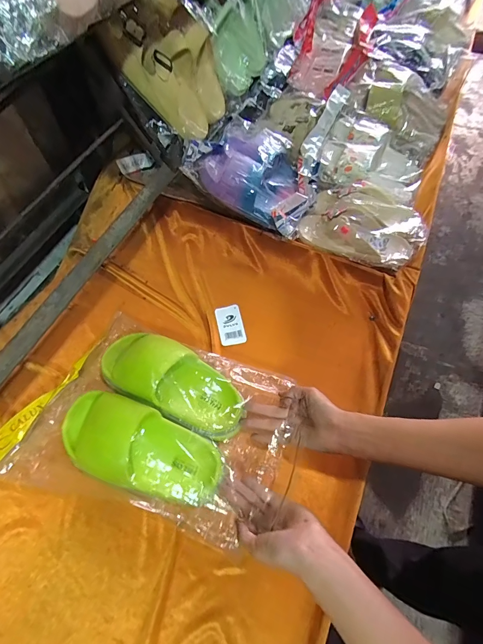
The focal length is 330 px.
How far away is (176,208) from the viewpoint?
2.261ft

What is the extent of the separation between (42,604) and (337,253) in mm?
670

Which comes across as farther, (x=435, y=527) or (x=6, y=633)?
(x=435, y=527)

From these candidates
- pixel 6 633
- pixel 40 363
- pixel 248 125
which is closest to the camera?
pixel 6 633

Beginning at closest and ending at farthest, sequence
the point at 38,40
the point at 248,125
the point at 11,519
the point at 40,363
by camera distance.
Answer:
the point at 38,40 → the point at 11,519 → the point at 40,363 → the point at 248,125

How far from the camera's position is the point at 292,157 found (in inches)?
28.78

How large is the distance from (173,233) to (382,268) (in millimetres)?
415

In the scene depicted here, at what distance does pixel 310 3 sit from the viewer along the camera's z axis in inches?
38.20

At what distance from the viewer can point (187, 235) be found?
684mm

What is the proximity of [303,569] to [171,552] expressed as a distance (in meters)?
0.19

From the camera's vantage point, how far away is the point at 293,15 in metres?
0.90

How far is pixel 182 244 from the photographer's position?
0.68 m

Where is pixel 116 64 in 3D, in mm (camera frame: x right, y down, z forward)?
(-198, -409, 528)

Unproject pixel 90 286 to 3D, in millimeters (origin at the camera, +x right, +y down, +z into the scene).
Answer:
(-291, -68, 641)

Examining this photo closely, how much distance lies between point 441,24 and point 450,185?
96.1 centimetres

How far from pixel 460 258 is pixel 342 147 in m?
1.14

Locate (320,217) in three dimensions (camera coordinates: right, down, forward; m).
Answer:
(0.158, -0.207, 0.660)

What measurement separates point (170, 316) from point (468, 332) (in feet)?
4.22

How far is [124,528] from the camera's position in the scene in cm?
43.5

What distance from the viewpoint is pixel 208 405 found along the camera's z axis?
0.46 meters

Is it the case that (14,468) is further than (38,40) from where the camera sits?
Yes

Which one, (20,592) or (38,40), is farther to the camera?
(20,592)

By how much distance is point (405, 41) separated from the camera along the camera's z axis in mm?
892
